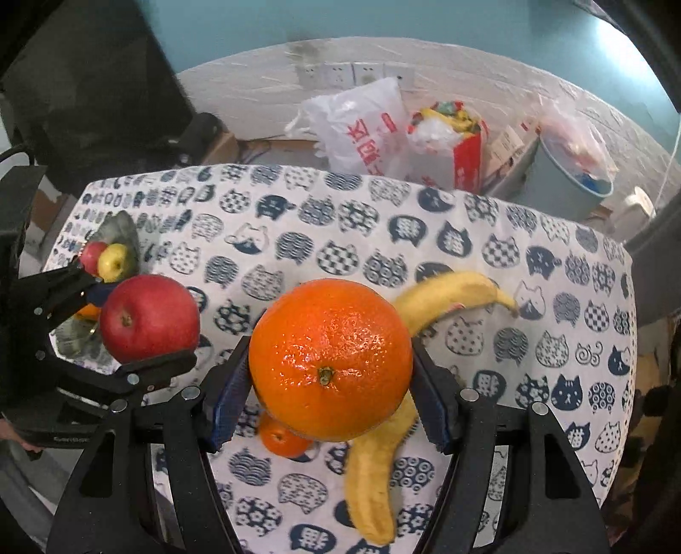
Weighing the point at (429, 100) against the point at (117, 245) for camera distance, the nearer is the point at (117, 245).
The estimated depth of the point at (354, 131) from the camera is 0.580 meters.
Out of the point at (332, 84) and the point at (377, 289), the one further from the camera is the point at (332, 84).
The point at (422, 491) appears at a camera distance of 0.154 meters.
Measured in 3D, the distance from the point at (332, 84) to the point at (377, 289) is 0.685 meters.
